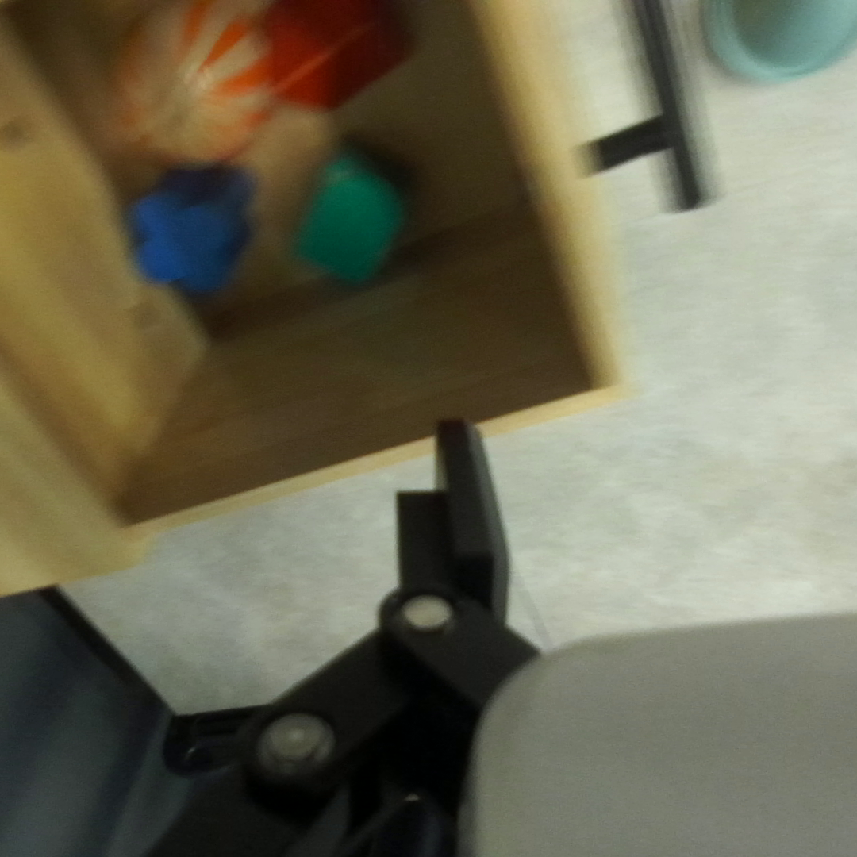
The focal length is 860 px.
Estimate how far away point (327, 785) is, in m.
0.10
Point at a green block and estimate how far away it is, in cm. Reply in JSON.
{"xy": [349, 220], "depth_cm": 32.5}
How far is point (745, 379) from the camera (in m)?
0.39
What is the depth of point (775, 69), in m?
0.30
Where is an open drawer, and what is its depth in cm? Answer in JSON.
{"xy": [570, 223], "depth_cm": 20.2}
